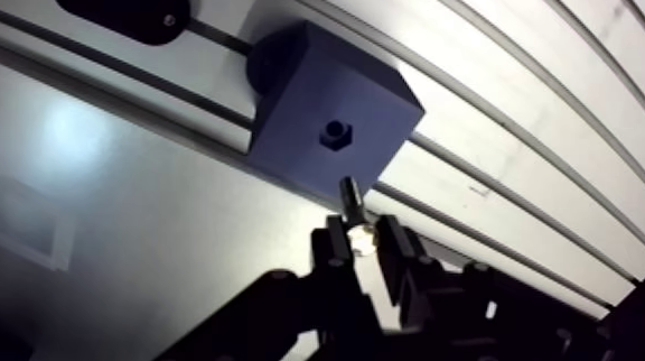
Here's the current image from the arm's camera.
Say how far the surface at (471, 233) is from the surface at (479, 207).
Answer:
34 millimeters
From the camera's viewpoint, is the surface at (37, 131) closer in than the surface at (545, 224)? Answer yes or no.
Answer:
yes
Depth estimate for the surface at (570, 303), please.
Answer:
453 millimeters
